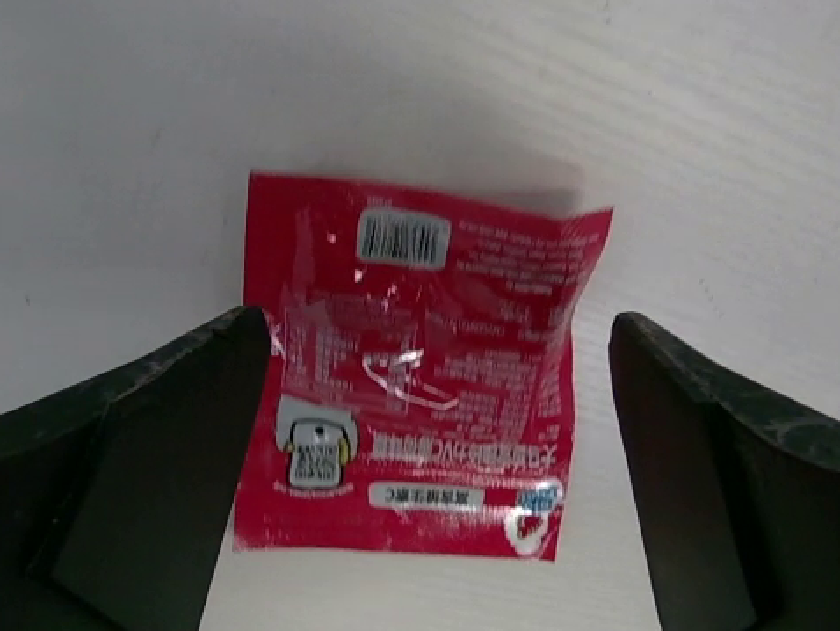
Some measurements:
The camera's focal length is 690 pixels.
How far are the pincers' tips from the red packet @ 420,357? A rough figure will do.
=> 2 cm
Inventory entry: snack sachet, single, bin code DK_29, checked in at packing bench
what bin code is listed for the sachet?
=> The listed bin code is DK_29.
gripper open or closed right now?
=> The gripper is open, with its two fingers apart.
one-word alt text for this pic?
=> Packet
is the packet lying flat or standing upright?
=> lying flat
